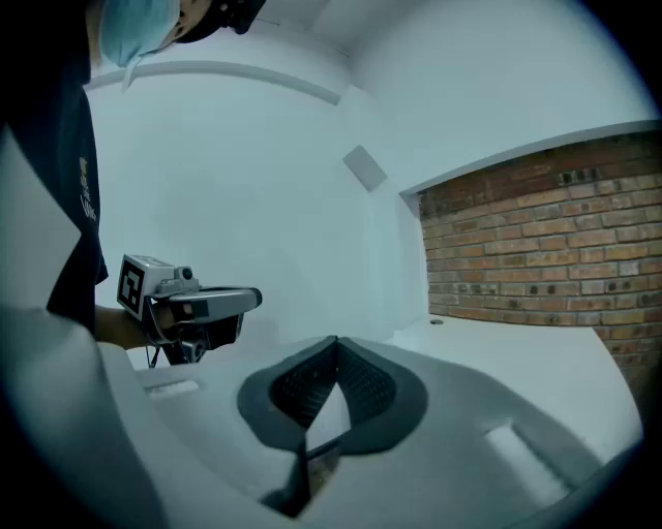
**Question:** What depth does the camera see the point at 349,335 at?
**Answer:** Depth: 69.5 centimeters.

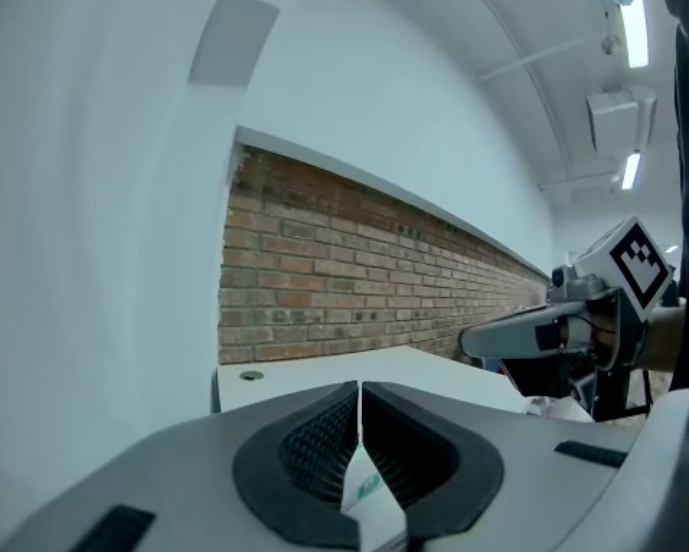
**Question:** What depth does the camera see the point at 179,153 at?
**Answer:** Depth: 37.8 centimeters.

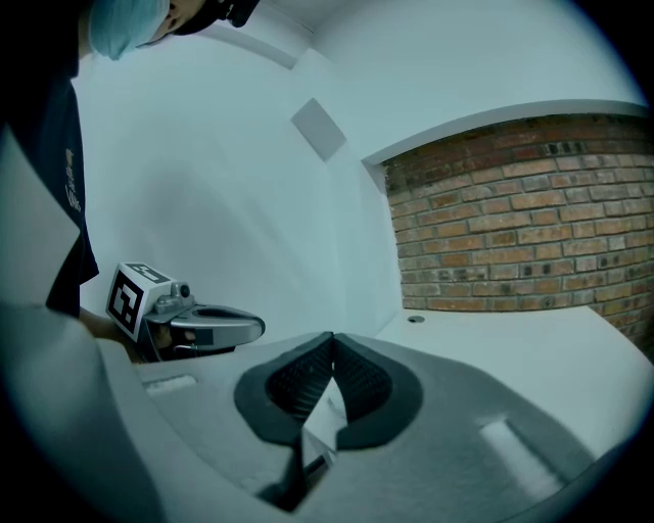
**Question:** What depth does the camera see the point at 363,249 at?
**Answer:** Depth: 56.1 centimeters.

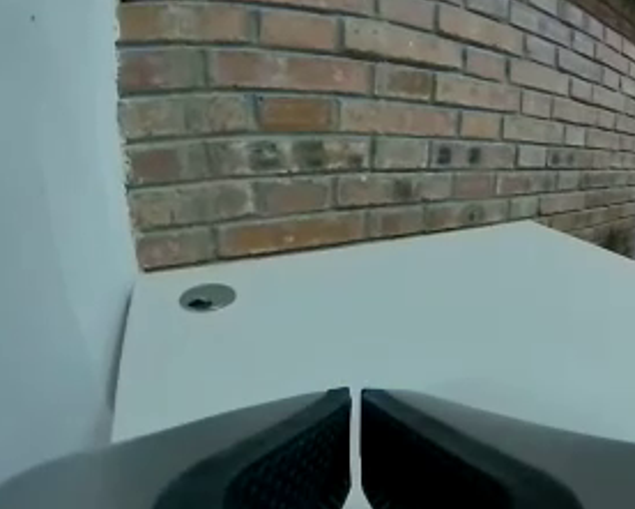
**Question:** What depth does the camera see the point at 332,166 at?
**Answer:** Depth: 52.6 centimeters.

